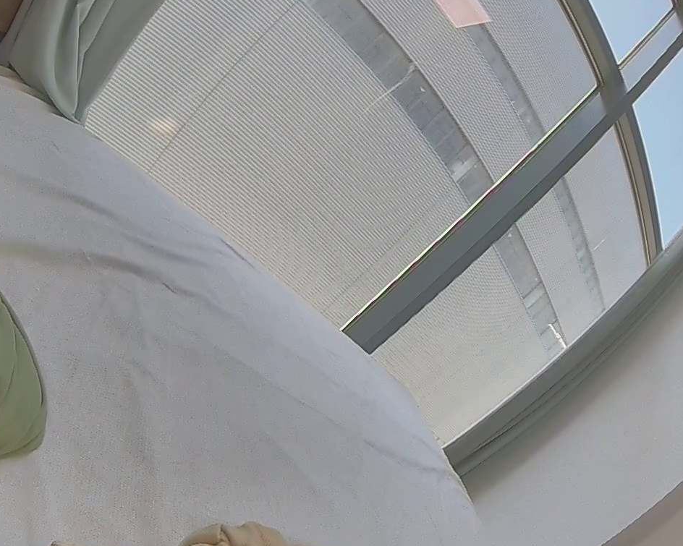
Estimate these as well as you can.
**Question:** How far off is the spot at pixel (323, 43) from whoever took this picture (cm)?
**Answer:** Approximately 116.7 centimeters

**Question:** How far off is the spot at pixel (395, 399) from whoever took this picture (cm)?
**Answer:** Approximately 130.5 centimeters

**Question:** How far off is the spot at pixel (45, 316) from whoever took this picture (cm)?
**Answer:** Approximately 27.6 centimeters

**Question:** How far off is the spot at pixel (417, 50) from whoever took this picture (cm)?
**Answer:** Approximately 128.2 centimeters

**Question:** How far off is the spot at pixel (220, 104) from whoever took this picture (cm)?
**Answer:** Approximately 111.8 centimeters

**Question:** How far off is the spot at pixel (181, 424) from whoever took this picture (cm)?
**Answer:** Approximately 32.2 centimeters

